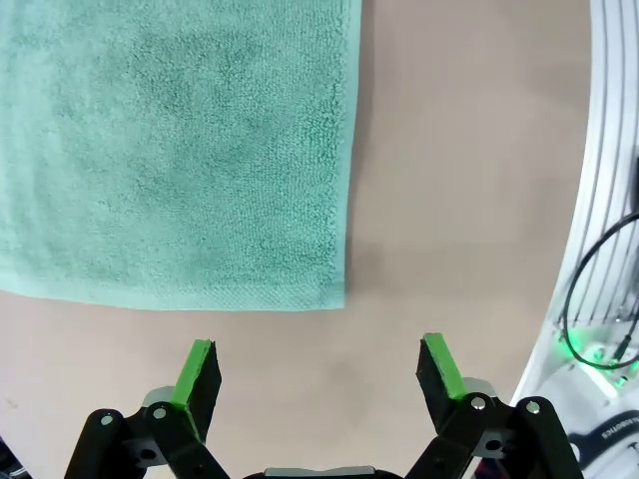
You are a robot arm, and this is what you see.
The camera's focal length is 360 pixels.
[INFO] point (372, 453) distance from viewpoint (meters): 0.261
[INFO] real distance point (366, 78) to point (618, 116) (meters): 0.334
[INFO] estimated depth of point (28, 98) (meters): 0.159
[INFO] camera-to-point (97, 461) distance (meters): 0.069
